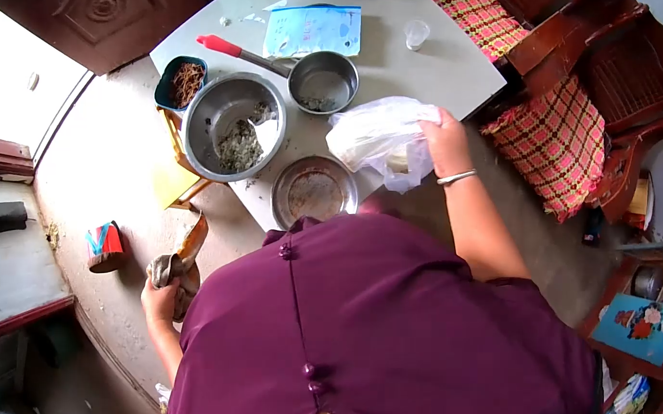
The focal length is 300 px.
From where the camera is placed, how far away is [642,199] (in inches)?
41.07

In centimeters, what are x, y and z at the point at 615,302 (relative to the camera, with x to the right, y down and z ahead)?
(186.5, 67.3, 121.7)

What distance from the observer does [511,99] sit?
101.4 cm

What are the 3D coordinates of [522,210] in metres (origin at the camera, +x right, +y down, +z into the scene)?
(0.974, 0.018, 1.293)

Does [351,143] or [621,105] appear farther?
[621,105]

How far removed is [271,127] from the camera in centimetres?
65.0

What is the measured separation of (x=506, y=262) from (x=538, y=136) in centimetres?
102.0

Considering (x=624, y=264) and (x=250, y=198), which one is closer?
(x=250, y=198)

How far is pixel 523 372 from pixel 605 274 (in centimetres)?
204.8

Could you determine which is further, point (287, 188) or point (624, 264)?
point (624, 264)

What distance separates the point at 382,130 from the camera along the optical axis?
19.71 inches

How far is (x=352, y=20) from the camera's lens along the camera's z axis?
2.197 feet

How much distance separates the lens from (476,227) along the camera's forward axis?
36.7cm

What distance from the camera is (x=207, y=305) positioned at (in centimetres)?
25.3

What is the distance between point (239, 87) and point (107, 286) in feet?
4.706

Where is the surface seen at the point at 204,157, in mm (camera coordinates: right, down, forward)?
(-325, -122, 697)

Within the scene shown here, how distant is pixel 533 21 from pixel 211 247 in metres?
2.053

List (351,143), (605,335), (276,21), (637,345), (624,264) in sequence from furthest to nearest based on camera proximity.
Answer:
(624,264), (605,335), (637,345), (276,21), (351,143)

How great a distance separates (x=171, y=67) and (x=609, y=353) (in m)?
2.378

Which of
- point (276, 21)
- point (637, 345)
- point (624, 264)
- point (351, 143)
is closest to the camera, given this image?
point (351, 143)

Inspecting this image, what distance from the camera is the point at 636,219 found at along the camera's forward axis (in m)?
1.070

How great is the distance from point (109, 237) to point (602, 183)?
7.748ft

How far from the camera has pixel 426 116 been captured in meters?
0.411
